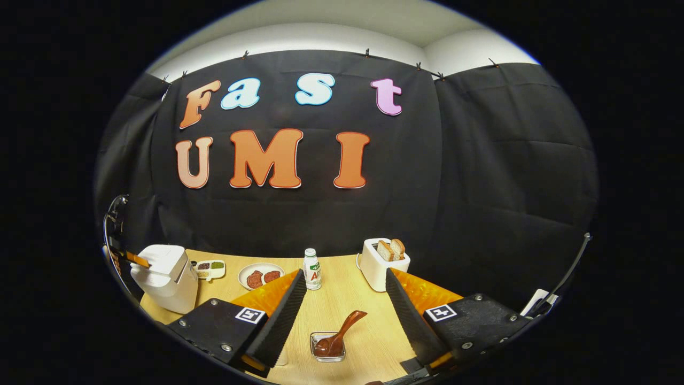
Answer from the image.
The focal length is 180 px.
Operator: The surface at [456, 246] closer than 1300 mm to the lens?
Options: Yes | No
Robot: Yes
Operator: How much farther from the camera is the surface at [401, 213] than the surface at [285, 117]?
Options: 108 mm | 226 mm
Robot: 226 mm
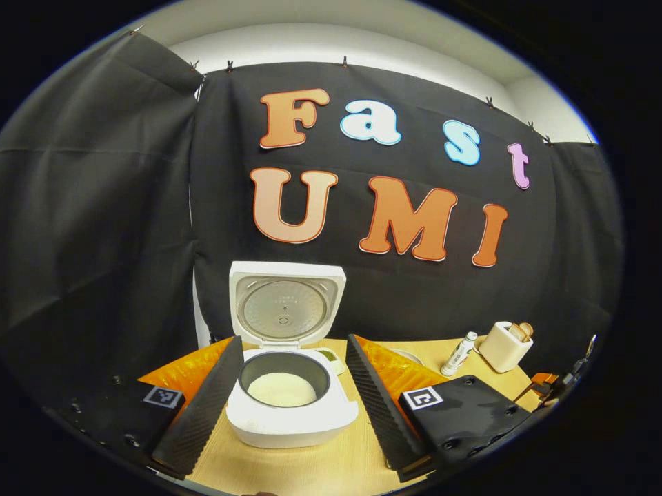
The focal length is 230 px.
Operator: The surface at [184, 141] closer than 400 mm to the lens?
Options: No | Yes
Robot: No
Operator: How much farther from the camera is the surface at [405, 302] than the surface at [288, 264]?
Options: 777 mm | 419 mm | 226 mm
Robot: 419 mm
